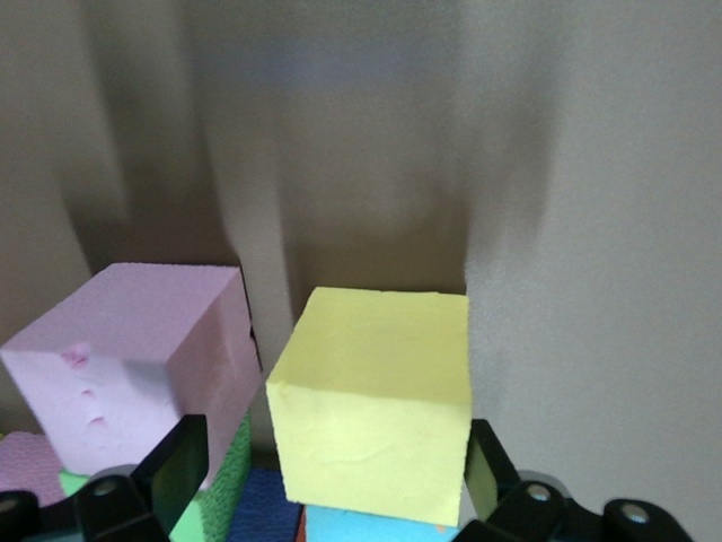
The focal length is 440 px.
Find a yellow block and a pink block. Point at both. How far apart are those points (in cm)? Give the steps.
Yellow block: at (369, 388), depth ~ 12.9 cm
Pink block: at (149, 347), depth ~ 14.0 cm
Gap in the image plane ~ 7.1 cm
Depth gap = 14.0 - 12.9 = 1.1 cm
Straight-line distance = sqrt(gap in the image plane**2 + depth gap**2) = sqrt(7.1**2 + 1.1**2) = 7.2 cm
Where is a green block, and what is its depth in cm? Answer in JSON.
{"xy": [204, 522], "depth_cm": 17.8}
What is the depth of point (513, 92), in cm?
13.9
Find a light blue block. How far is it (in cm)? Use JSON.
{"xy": [327, 524], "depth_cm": 16.4}
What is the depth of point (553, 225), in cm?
16.0
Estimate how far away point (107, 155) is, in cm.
16.5
